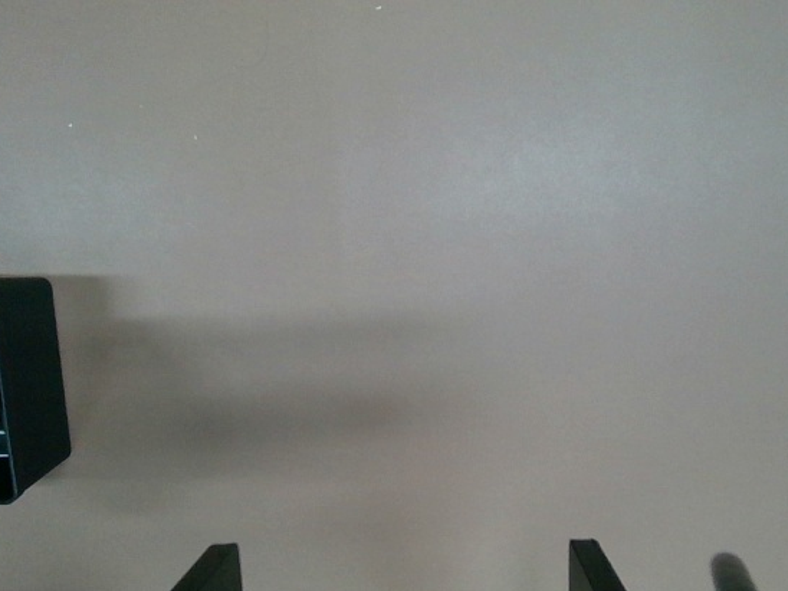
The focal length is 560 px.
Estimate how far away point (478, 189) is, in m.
0.61
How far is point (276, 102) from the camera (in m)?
0.59
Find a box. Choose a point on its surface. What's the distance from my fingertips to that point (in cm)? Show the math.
Where the fingertips would meet: at (405, 549), depth ≈ 16.4 cm
Box: at (22, 390), depth ≈ 58.0 cm
Forward = object depth - fingertip depth = 58.0 - 16.4 = 41.6 cm
Right of the fingertips ≈ -43.1 cm
Down from the fingertips ≈ -1.4 cm
Total distance = sqrt(forward^2 + right^2 + down^2) = sqrt(41.6^2 + (-43.1)^2 + (-1.4)^2) = 59.9 cm
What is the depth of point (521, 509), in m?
0.69
